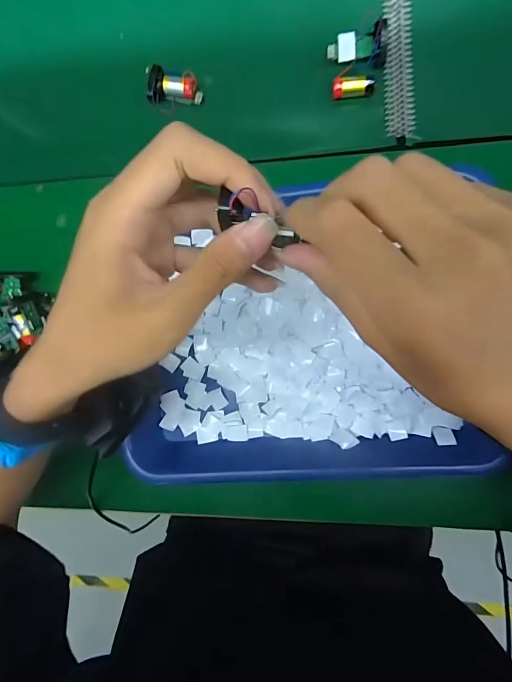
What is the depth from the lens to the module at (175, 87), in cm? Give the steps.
Edge pixels: (146, 92), (203, 92)
Real span across the view ≈ 5.5 cm
Apparent span = 203 − 146 = 57 px
Focal length ≈ 360 px
Distance = focal length × real span / apparent span = 360 × 5.5 / 57 = 34.7 cm
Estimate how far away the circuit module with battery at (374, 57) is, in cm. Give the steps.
Edge pixels: (383, 18), (332, 100)
Real span across the view ≈ 8.6 cm
Apparent span = √((383 − 332)² + (100 − 18)²) = 97 px
Distance = focal length × real span / apparent span = 360 × 8.6 / 97 = 31.9 cm
